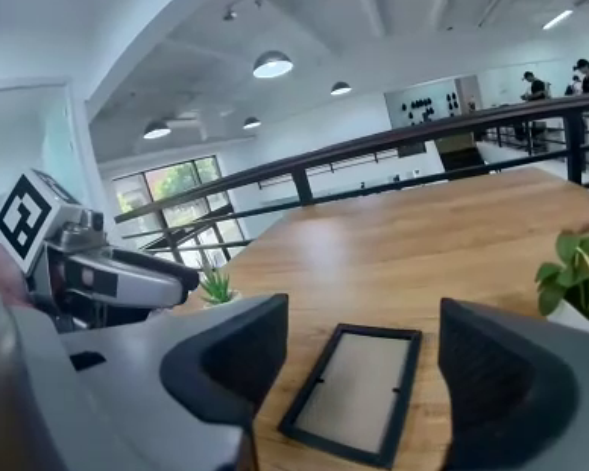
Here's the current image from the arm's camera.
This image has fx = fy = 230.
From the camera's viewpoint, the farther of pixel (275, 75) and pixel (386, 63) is pixel (386, 63).
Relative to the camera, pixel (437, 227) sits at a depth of 1.5 ft.
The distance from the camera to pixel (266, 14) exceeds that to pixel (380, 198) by 5.7 ft.
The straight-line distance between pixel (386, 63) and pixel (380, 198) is 17.9 ft.
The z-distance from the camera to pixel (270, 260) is 2.0 ft.
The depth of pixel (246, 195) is 22.1 ft.
